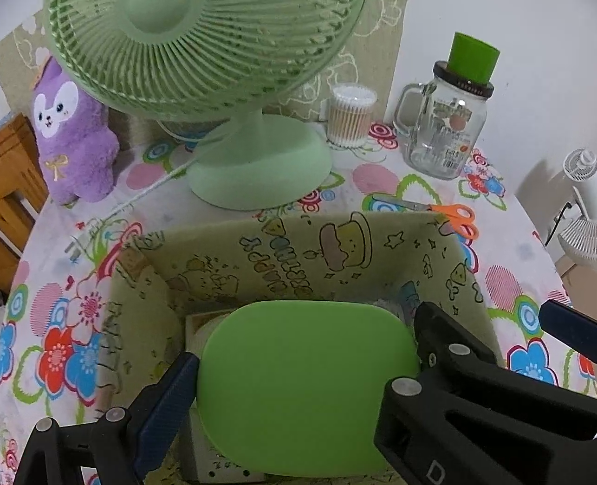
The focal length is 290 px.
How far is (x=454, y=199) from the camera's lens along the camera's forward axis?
1.014ft

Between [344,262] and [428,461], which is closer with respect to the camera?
[428,461]

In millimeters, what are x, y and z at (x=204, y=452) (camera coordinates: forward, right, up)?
(133, -60, -126)

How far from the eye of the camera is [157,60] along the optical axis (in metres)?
0.125

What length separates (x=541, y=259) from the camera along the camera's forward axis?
261 mm

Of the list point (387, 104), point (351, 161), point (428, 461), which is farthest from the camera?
point (387, 104)

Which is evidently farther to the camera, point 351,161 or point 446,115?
point 351,161

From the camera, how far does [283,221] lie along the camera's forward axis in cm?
15.1

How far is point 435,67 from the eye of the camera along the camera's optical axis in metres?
0.244

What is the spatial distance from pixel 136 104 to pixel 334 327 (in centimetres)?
19.2

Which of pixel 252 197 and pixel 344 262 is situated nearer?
pixel 344 262

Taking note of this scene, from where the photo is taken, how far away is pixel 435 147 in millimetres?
297

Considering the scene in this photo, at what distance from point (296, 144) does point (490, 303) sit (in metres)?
0.271

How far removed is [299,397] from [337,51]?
193 mm

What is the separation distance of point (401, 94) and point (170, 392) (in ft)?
1.486

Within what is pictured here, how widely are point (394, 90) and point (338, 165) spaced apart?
17.4 cm

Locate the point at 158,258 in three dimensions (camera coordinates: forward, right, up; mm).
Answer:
(153, -82, -8)

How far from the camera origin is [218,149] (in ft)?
1.015

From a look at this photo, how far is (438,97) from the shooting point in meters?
0.257

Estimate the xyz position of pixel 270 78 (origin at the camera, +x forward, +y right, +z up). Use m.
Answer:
(0.162, -0.018, 0.106)

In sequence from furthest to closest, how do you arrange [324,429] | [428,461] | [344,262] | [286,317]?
1. [344,262]
2. [286,317]
3. [324,429]
4. [428,461]

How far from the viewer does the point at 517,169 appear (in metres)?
0.516

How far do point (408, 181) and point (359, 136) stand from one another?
0.286 feet
